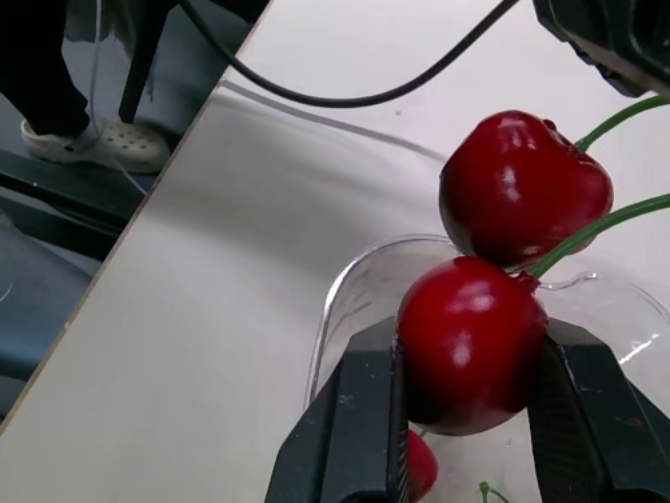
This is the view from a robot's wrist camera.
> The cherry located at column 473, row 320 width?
0.022 metres.
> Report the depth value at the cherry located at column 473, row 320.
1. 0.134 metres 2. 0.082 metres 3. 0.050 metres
2.
